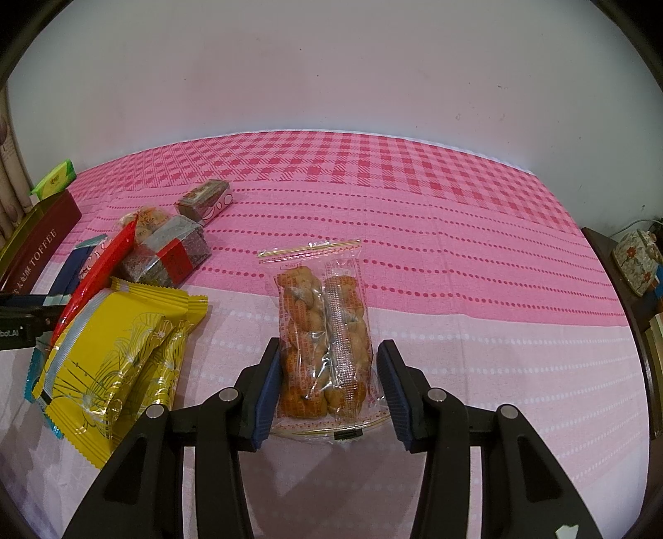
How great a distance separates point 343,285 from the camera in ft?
0.401

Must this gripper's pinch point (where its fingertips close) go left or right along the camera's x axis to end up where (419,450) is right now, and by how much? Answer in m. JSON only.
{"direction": "right", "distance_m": 0.025}

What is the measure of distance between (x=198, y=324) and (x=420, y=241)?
16.0cm

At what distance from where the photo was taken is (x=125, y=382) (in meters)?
0.075

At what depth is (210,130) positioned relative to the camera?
34.0cm

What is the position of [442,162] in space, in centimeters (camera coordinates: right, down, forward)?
(14.2, -15.1, 27.7)

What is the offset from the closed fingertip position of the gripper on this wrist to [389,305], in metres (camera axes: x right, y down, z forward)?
(0.033, -0.023, 0.014)

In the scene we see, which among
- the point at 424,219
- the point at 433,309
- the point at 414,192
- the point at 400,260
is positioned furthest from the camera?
the point at 414,192

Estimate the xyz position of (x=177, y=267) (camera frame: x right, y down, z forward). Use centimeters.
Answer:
(-9.8, -0.9, 14.3)

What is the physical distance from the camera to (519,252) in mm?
177

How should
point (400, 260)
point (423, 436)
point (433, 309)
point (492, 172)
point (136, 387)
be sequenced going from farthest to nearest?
1. point (492, 172)
2. point (400, 260)
3. point (433, 309)
4. point (136, 387)
5. point (423, 436)

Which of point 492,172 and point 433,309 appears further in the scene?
point 492,172

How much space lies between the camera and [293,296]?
11.8 cm

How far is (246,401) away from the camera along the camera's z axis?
0.237ft

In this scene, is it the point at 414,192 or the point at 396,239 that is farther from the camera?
the point at 414,192

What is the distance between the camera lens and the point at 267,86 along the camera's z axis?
0.940ft

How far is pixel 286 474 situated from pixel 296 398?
0.039m

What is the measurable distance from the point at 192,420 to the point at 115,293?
0.091 metres

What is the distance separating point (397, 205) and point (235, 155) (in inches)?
8.43

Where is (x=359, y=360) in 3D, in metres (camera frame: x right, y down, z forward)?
(0.012, 0.033, 0.103)

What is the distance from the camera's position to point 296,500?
0.261 ft

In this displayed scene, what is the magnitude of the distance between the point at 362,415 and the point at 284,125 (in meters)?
0.388

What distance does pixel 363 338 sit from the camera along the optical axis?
109mm

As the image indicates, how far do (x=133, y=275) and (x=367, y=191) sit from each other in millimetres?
197

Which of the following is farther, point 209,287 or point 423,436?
point 209,287

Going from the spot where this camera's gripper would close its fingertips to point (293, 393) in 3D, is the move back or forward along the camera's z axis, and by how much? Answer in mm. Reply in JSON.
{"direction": "back", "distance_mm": 35}

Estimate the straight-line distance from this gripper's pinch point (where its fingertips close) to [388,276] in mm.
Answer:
60
